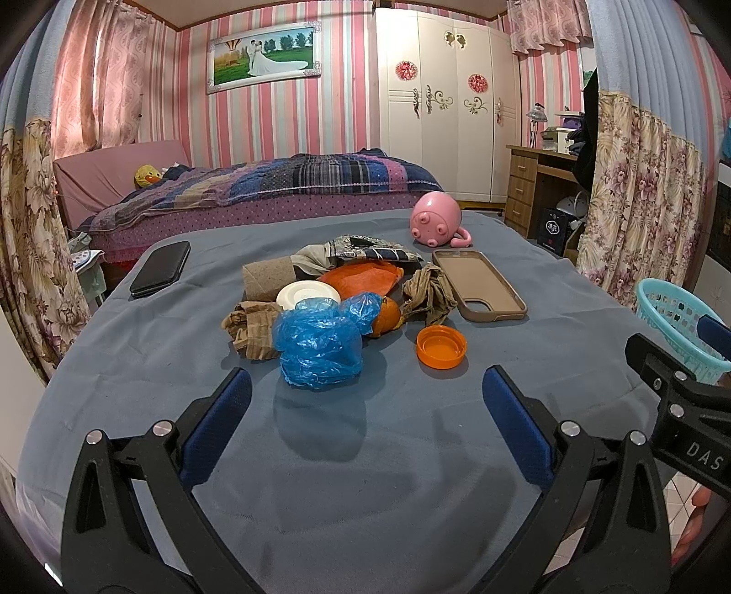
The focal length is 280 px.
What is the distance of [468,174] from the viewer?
258.4cm

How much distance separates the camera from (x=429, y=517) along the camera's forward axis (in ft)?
0.351

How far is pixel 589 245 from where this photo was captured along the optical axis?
762 mm

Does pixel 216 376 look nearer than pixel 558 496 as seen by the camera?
No

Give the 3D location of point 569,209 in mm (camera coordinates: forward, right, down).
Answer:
(1665, 1555, -620)

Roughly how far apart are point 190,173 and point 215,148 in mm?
609

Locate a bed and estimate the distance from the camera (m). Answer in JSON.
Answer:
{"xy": [274, 192], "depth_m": 1.185}

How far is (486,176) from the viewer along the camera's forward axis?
260.1cm

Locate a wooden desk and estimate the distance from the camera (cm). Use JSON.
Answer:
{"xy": [526, 178], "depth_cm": 188.6}

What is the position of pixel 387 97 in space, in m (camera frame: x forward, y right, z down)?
(2.152, 0.204, -1.774)

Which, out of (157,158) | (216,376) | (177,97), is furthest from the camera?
(177,97)

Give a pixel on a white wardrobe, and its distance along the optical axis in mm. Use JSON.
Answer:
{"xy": [443, 101], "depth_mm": 2204}

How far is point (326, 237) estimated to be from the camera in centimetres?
43.4

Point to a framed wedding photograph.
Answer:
[264, 55]

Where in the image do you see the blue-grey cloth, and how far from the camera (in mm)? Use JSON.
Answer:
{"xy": [411, 457], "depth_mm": 141}

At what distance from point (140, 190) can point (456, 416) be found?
2.436 m

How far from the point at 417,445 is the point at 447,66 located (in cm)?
304.3

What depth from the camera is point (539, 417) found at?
0.227ft

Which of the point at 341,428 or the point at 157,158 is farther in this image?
the point at 157,158

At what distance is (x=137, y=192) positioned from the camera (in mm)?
1559

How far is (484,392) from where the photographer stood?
108 mm

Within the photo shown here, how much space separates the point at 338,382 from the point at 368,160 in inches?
54.71
